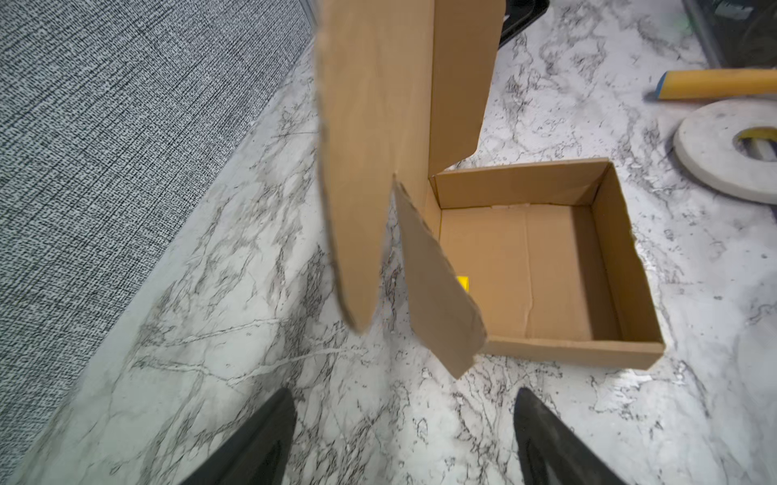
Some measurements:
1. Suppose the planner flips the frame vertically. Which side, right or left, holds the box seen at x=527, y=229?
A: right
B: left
A
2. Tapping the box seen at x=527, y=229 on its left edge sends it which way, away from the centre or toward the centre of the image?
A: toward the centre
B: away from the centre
B
